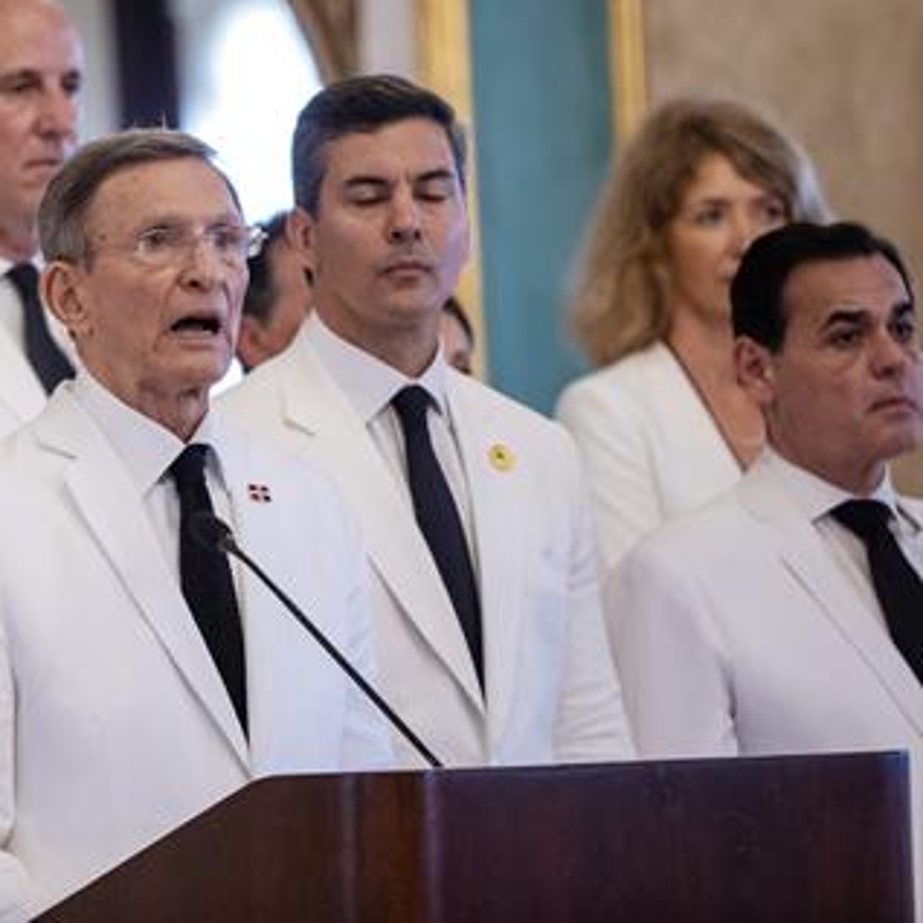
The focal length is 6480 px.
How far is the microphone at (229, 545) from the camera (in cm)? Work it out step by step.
Edges: (191, 512), (441, 762)
Actual size parallel to the image plane ≈ 35.4 cm
Size in pixels = √((441 - 191)² + (762 - 512)²) = 354 px
Distance = focal length × actual size / size in pixels = 6480 × 35.4 / 354 = 648.0 cm
